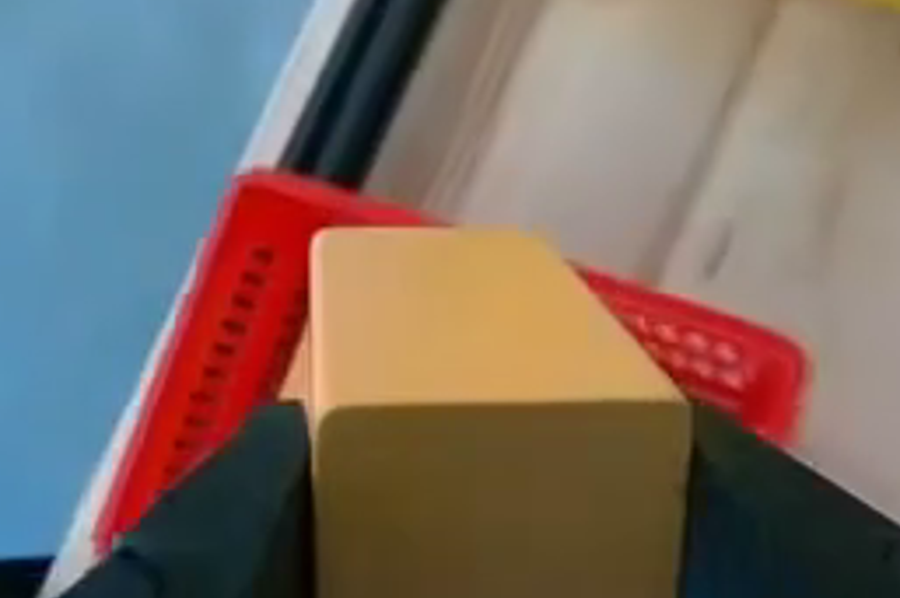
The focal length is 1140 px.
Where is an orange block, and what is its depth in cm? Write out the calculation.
Position in the image: (488, 463)
Opposite edges: (313, 480), (688, 480)
Apparent size = 688 - 313 = 375 px
True size ≈ 2.9 cm
Distance = focal length * true size / apparent size = 1140 * 2.9 / 375 = 8.8 cm
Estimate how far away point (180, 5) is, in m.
1.470
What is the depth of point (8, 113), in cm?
155.7
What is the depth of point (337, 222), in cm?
30.7
